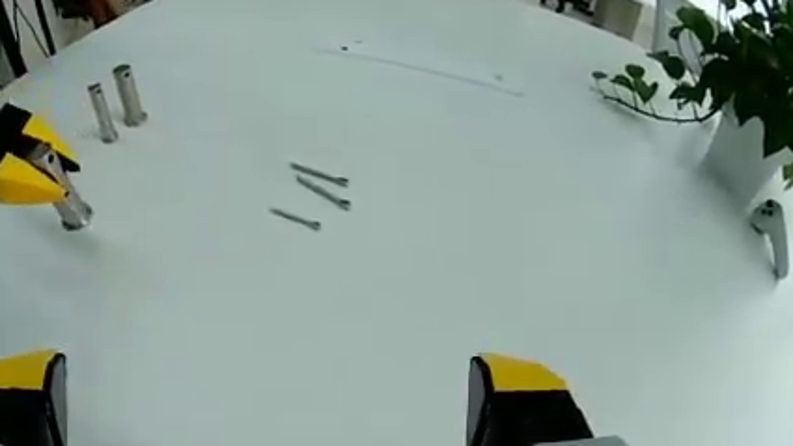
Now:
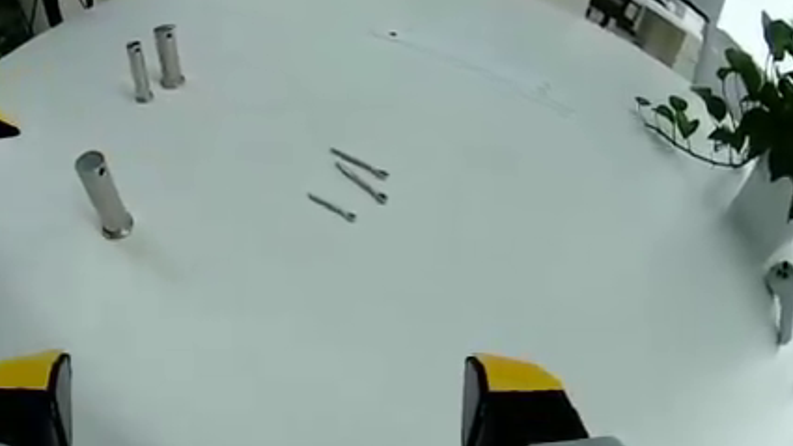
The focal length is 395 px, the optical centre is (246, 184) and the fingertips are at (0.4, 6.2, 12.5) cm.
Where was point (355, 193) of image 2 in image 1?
[318, 203]
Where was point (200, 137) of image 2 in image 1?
[166, 168]
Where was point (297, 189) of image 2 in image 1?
[262, 206]
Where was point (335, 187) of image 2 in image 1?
[298, 200]
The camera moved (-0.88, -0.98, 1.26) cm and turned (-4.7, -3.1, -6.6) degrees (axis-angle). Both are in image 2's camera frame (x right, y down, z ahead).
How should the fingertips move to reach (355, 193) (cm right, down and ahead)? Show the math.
Same point in image 1: (318, 203)
Lens distortion: small
Corrected for the turn = (318, 203) rotated by (4.7, 3.1, 6.6) degrees = (339, 180)
Parallax in x = 339 - 355 = -16 px
Pixels from centre = 339 - 246 = 93 px
Depth = (focal length * move right - pixels from centre * move ahead) / parallax = (395 * (-0.88) - 93 * 1.26) / (-16) = (-347.6 - 117.18) / (-16) = -464.78 / (-16) = 29.0 cm
Right of the camera ≈ 8.2 cm
Down from the camera ≈ 0.6 cm
Offset = (right, down, depth) - fingertips = (8.2, 0.6, 29.0) - (0.4, 6.2, 12.5) = (7.8, -5.6, 16.5) cm
Between the fingers? no
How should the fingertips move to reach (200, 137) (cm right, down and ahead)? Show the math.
Same point in image 1: (166, 168)
Lens distortion: small
Corrected for the turn = (166, 168) rotated by (4.7, 3.1, 6.6) degrees = (192, 128)
Parallax in y = 128 - 137 = -9 px, too small to triangulate
Depth ≈ 34.2 cm
Right of the camera = (x - centre x) * depth / focal length = (200 - 246) * 34.2 / 395 = -4.0 cm
Down from the camera = (y - centre y) * depth / focal length = (137 - 184) * 34.2 / 395 = -4.1 cm
Offset = (right, down, depth) - fingertips = (-4.0, -4.1, 34.2) - (0.4, 6.2, 12.5) = (-4.4, -10.3, 21.7) cm
Between the fingers? no
